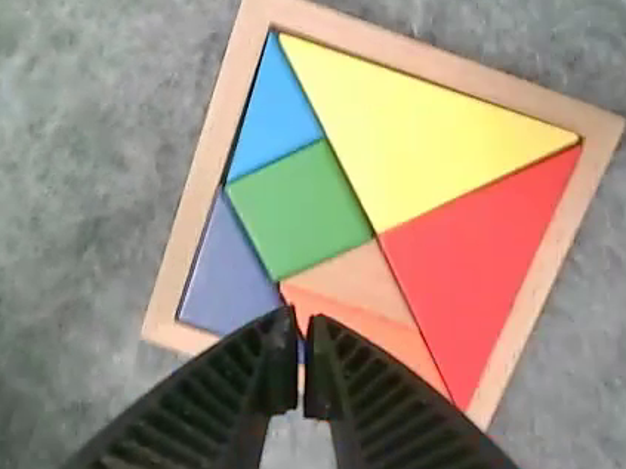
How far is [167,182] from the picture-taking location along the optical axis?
234 mm

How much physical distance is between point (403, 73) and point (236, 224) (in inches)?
2.92

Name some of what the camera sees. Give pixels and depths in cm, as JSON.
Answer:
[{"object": "square wooden tray", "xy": [441, 65], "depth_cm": 20.5}]

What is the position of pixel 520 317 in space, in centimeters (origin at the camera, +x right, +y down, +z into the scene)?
(6.7, 2.7, 21.8)

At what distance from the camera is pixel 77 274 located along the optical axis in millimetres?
248

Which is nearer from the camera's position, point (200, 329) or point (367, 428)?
point (367, 428)

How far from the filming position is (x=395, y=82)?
0.208 meters

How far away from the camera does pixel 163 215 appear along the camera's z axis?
0.238m

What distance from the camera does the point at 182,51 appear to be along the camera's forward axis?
21.9cm

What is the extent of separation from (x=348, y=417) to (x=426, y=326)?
12.6 cm

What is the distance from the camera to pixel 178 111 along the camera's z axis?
224 mm

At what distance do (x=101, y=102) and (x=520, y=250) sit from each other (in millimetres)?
146

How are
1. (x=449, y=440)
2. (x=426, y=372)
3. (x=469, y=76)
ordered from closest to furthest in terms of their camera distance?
(x=449, y=440)
(x=469, y=76)
(x=426, y=372)

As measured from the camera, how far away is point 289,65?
0.697 ft

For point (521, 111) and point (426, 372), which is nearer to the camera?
point (521, 111)

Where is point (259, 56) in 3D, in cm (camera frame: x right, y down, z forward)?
(-1.7, -5.6, 21.2)

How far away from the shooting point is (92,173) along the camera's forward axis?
9.39 inches

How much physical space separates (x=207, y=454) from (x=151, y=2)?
0.168 m
